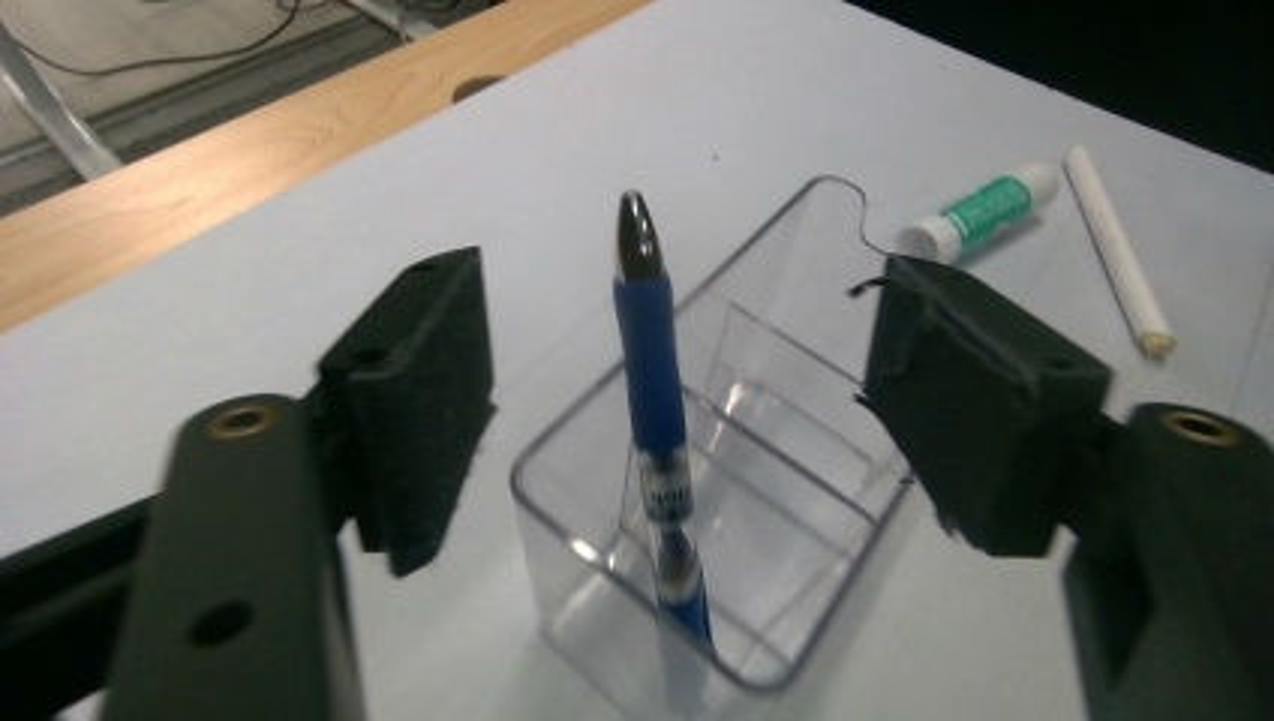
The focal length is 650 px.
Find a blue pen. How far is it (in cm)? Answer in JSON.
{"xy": [644, 289], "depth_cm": 12.5}
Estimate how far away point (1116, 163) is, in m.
0.382
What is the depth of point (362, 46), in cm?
159.2
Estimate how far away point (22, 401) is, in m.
0.235
